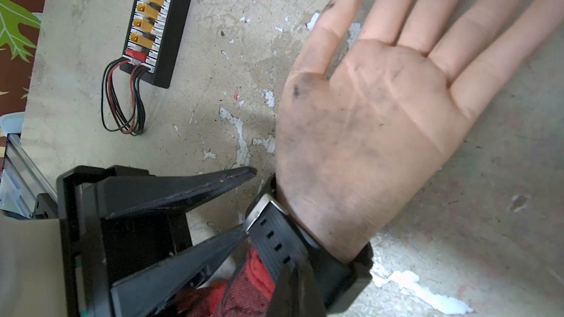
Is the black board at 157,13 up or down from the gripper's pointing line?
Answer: up
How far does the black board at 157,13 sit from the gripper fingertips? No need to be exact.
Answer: 26 cm
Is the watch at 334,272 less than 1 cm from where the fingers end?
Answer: no
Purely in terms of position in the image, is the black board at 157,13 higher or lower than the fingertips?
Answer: higher
